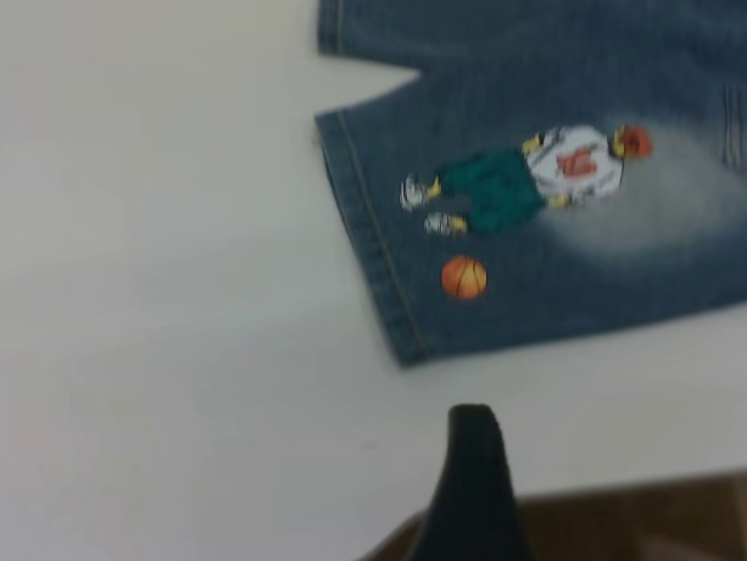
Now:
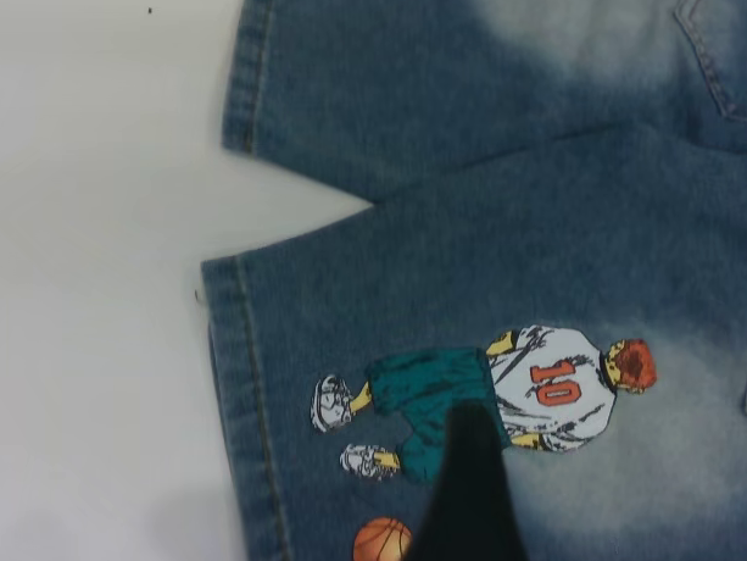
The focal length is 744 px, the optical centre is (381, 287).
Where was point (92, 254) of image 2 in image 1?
[252, 120]
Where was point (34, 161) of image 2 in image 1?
[213, 76]
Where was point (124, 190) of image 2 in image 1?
[266, 85]
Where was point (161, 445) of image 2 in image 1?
[307, 214]
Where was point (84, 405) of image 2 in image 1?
[259, 198]
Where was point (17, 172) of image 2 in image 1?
[205, 83]
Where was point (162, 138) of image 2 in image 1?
[284, 54]
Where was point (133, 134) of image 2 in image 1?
[267, 55]
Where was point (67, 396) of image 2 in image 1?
[249, 195]
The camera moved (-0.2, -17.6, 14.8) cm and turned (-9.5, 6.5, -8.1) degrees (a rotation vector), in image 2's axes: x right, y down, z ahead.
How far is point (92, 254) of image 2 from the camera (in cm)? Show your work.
Match in image 1: (252, 120)
Lens distortion: small
Corrected for the turn = (252, 120) rotated by (9.5, -6.5, 8.1) degrees = (189, -47)
Parallax in y = -47 − 254 = -301 px
Pixels from centre = -47 − 287 = -334 px
Depth = (focal length × move down − pixels from centre × move ahead) / parallax = (744 × (-17.6) − (-334) × 14.8) / (-301) = (-13094.4 − (-4943.2)) / (-301) = -8151.2 / (-301) = 27.1 cm
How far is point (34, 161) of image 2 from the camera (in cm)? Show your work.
Match in image 1: (213, 76)
Lens distortion: small
Corrected for the turn = (213, 76) rotated by (9.5, -6.5, 8.1) degrees = (151, -105)
Parallax in y = -105 − 161 = -266 px
Pixels from centre = -105 − 287 = -392 px
Depth = (focal length × move down − pixels from centre × move ahead) / parallax = (744 × (-17.6) − (-392) × 14.8) / (-266) = (-13094.4 − (-5801.6)) / (-266) = -7292.8 / (-266) = 27.4 cm
